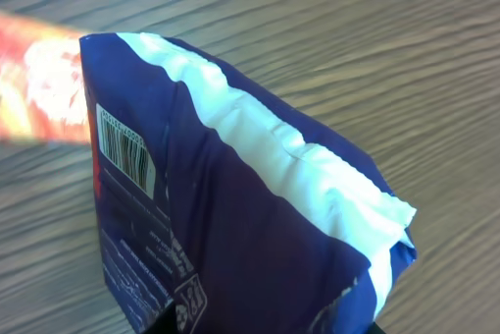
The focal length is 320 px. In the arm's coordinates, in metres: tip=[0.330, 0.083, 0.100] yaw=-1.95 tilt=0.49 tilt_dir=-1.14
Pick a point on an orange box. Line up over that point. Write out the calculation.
Orange box: at (28, 87)
Where the gripper would land: (203, 218)
Gap right in the picture ≈ -0.089 m
Gap up in the picture ≈ 0.073 m
Picture right, in the arm's axes = (cos(yaw), sin(yaw)) = (cos(-1.95), sin(-1.95)) = (-0.370, -0.929)
Picture up, in the arm's axes = (-sin(yaw), cos(yaw)) = (0.929, -0.370)
Move = gap right × picture right + gap up × picture up = -0.089 × (-0.370, -0.929) + 0.073 × (0.929, -0.370) = (0.101, 0.056) m
New position = tip + move = (0.330, 0.083) + (0.101, 0.056) = (0.431, 0.139) m
Distance to move = √(0.101² + 0.056²) = 0.115 m
Already lined up (within 0.02 m)? 0.115 ≥ 0.02, so no
